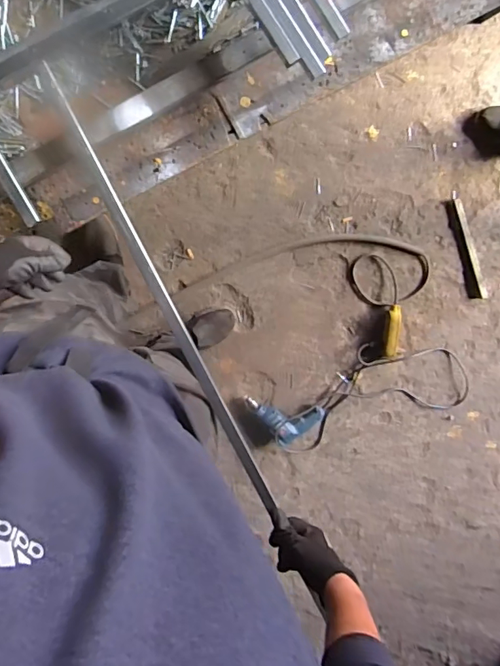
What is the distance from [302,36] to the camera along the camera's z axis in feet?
2.14

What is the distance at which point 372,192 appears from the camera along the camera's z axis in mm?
1511

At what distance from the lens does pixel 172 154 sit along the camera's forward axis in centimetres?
76.8

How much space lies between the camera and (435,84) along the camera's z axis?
1470mm

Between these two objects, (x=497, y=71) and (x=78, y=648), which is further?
(x=497, y=71)

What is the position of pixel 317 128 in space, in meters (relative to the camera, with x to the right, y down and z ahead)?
(0.209, -0.645, 1.447)

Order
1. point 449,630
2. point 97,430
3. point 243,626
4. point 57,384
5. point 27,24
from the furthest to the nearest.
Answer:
point 449,630, point 27,24, point 57,384, point 97,430, point 243,626

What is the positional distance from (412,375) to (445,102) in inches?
34.97

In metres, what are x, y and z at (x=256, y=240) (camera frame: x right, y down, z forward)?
(0.019, -0.300, 1.502)

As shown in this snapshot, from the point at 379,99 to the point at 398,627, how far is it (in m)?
1.80

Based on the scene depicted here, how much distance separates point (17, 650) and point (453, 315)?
1643mm

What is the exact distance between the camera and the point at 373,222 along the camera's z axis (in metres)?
1.53

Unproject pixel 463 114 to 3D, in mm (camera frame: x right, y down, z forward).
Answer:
(680, -703, 1499)

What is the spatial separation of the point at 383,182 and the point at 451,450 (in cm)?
92.5

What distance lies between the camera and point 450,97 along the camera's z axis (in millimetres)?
1484

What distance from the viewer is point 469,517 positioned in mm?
1847

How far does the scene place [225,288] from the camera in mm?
1536

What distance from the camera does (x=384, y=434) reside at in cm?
172.6

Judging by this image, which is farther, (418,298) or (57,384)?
(418,298)

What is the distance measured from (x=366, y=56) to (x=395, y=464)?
135.8cm

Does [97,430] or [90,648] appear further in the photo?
[97,430]

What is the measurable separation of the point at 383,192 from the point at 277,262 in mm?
400

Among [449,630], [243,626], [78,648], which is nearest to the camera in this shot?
[78,648]
